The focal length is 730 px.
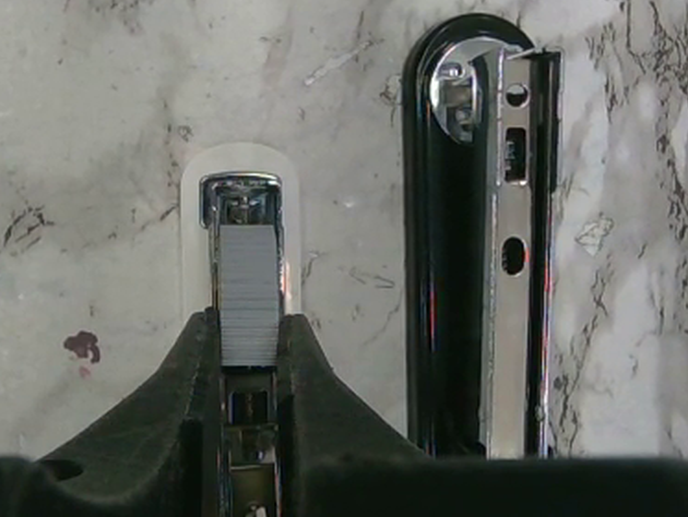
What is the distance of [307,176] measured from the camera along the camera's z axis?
189 mm

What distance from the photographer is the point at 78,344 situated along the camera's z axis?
0.181 metres

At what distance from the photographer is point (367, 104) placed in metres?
0.191

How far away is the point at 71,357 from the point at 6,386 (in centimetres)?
1.8

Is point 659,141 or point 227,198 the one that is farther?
point 659,141

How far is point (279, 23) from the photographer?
0.184 meters

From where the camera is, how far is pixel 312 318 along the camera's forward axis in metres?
0.193

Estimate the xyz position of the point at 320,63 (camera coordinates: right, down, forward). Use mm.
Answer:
(-6, -51, 187)

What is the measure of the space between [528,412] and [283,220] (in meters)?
0.076

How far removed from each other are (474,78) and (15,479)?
15.5 centimetres

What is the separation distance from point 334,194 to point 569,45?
0.077 metres

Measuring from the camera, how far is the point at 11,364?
0.178 meters

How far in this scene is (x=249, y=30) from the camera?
0.600ft

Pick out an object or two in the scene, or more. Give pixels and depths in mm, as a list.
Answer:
- narrow pale bar [242, 170]: 174 mm
- slim black stapler [480, 250]: 174 mm

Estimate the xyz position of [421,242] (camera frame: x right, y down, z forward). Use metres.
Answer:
(0.020, -0.004, 0.191)

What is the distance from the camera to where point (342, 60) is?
0.618ft

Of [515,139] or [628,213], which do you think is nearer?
[515,139]
